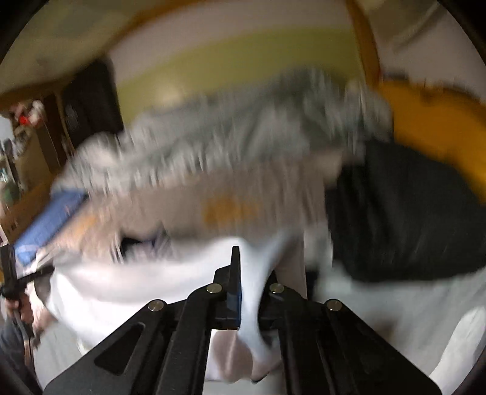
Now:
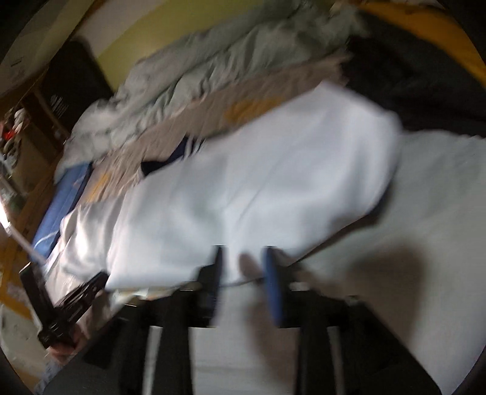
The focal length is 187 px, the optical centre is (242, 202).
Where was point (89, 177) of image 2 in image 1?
[81, 204]
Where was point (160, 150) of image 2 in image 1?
[143, 224]
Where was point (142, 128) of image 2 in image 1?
[136, 184]
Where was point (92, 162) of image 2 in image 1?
[86, 192]
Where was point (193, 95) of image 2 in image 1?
[188, 167]
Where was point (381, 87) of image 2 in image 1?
[351, 245]
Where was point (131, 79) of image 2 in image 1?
[136, 126]
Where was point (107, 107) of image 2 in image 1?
[109, 146]
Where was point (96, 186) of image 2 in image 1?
[83, 223]
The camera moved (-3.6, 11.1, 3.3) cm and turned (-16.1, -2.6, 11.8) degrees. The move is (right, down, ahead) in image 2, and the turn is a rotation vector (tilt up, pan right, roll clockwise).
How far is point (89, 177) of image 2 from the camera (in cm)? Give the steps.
Same point in image 1: (81, 204)
Lens distortion: too large to triangulate
Estimated depth: about 72.8 cm
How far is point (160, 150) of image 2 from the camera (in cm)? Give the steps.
Same point in image 1: (143, 224)
Lens distortion: too large to triangulate
Estimated depth: about 45.4 cm
